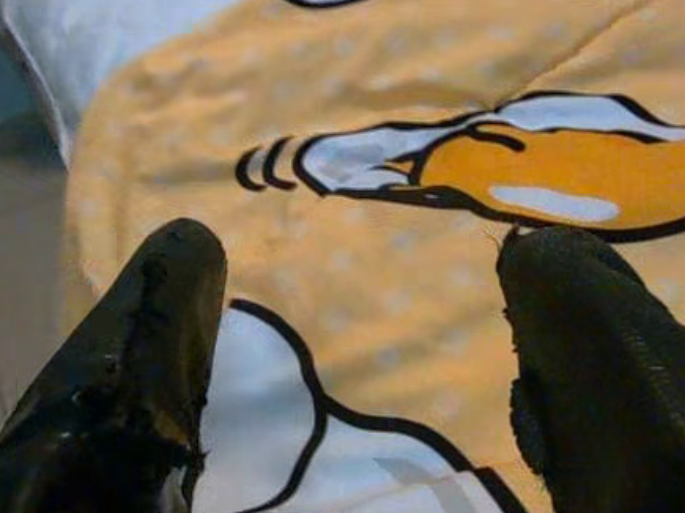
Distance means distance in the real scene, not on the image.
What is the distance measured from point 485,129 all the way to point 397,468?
0.570 feet

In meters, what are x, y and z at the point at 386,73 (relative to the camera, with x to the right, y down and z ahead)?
(0.024, -0.100, 0.340)

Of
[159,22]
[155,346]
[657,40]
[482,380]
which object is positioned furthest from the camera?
[159,22]

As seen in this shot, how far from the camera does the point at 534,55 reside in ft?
1.097

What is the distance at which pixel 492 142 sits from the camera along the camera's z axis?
31.4 centimetres

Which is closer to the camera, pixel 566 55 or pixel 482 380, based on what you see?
pixel 482 380

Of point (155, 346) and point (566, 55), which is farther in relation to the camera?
point (566, 55)

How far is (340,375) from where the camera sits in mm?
250

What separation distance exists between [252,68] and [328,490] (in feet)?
0.743

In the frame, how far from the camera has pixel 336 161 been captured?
0.326 metres

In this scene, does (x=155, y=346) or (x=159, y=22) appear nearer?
(x=155, y=346)

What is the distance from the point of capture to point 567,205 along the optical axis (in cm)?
25.8

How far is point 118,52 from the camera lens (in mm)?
478

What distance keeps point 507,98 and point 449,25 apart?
0.168ft

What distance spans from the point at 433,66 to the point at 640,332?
0.946 feet

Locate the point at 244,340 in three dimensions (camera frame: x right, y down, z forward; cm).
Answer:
(-4.1, 3.6, 27.3)

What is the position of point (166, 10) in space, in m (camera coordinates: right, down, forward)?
(-0.142, -0.199, 0.492)

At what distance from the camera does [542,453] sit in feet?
0.297

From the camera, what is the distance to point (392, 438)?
234mm

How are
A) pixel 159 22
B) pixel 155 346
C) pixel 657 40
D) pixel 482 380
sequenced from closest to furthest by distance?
pixel 155 346, pixel 482 380, pixel 657 40, pixel 159 22

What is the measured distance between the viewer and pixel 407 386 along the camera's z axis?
0.787ft

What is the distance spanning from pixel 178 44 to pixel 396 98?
0.138 metres

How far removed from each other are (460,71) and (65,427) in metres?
0.311
